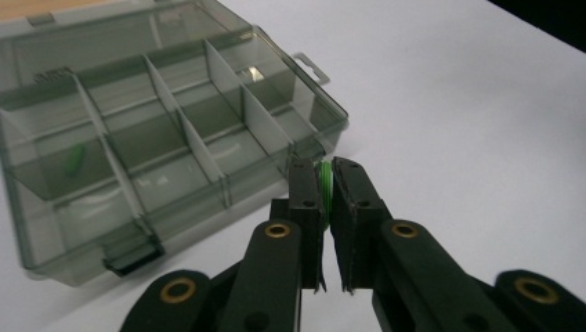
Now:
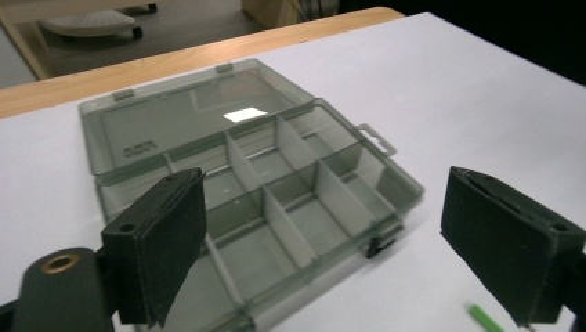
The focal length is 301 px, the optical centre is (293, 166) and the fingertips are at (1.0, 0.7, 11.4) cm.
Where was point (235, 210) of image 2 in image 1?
[154, 135]
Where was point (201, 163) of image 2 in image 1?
[123, 94]
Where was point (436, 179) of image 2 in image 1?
[374, 117]
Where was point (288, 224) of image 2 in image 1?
[199, 144]
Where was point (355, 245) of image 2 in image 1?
[273, 165]
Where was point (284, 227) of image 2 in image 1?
[198, 149]
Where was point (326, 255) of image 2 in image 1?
[236, 173]
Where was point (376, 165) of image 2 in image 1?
[309, 94]
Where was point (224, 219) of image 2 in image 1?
[140, 143]
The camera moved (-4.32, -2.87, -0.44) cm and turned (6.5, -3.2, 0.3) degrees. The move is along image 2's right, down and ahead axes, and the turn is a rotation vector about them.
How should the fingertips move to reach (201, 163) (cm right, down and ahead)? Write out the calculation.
In image 1: (123, 94)
Lens distortion: small
Without the rotation = (123, 94) rotated by (-6.5, 3.2, -0.3) degrees = (147, 132)
Parallax in x = 147 - 201 = -54 px
Pixels from centre = 147 - 293 = -146 px
Depth = (focal length * move right - pixels from centre * move ahead) / parallax = (301 * (-4.32) - (-146) * (-0.44)) / (-54) = (-1300.32 - 64.24) / (-54) = -1364.56 / (-54) = 25.3 cm
Right of the camera = (x - centre x) * depth / focal length = (201 - 293) * 25.3 / 301 = -7.7 cm
Down from the camera = (y - centre y) * depth / focal length = (163 - 166) * 25.3 / 301 = -0.3 cm
From the fingertips = (right, down, depth) - fingertips = (-7.7, -0.3, 25.3) - (1.0, 0.7, 11.4) = (-8.7, -1.0, 13.9) cm
Is that point where the fingertips would close? no
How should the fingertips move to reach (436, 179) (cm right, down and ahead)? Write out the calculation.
In image 1: (374, 117)
Lens distortion: small
Without the rotation = (374, 117) rotated by (-6.5, 3.2, -0.3) degrees = (391, 151)
Parallax in x = 391 - 436 = -45 px
Pixels from centre = 391 - 293 = 98 px
Depth = (focal length * move right - pixels from centre * move ahead) / parallax = (301 * (-4.32) - 98 * (-0.44)) / (-45) = (-1300.32 - (-43.12)) / (-45) = -1257.2 / (-45) = 27.9 cm
Right of the camera = (x - centre x) * depth / focal length = (436 - 293) * 27.9 / 301 = 13.3 cm
Down from the camera = (y - centre y) * depth / focal length = (179 - 166) * 27.9 / 301 = 1.2 cm
From the fingertips = (right, down, depth) - fingertips = (13.3, 1.2, 27.9) - (1.0, 0.7, 11.4) = (12.3, 0.5, 16.5) cm
Is that point where the fingertips would close? no
